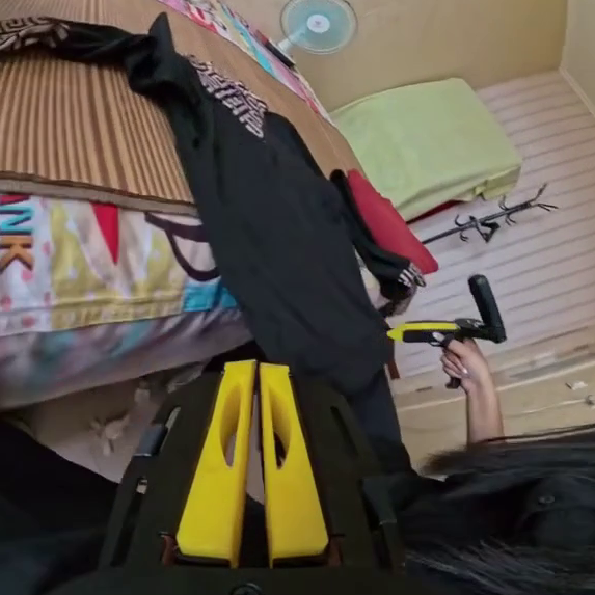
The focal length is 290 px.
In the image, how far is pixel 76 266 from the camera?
19.0 cm

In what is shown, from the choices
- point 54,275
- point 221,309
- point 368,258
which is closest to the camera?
point 54,275

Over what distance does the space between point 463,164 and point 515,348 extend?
1.716 metres

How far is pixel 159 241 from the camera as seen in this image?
26.6 cm

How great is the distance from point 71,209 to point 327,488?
0.843 feet

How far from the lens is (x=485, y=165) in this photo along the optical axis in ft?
6.955

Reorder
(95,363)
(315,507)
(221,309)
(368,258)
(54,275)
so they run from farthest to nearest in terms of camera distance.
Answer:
(368,258)
(221,309)
(95,363)
(54,275)
(315,507)

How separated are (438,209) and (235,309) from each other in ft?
9.128

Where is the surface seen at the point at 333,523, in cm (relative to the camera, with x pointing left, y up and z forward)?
(-1.0, -5.2, 5.6)

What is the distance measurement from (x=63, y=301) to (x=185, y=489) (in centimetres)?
20.2

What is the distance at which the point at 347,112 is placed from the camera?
2485mm

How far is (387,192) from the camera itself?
2.399 meters

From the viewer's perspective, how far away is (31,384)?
20.1cm

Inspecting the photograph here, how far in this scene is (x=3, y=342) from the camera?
147 mm

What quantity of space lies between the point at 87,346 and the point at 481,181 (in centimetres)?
285.1

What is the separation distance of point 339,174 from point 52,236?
0.917 meters

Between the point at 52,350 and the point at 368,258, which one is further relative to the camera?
the point at 368,258

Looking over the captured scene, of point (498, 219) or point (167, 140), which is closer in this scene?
point (167, 140)

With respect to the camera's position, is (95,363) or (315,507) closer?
(315,507)

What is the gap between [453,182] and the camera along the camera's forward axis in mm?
2246

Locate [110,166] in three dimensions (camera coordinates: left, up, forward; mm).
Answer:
(165, 132, 230)

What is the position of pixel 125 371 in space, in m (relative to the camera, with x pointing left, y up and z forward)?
(0.206, -0.081, 0.304)

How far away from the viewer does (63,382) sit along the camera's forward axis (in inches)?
9.28
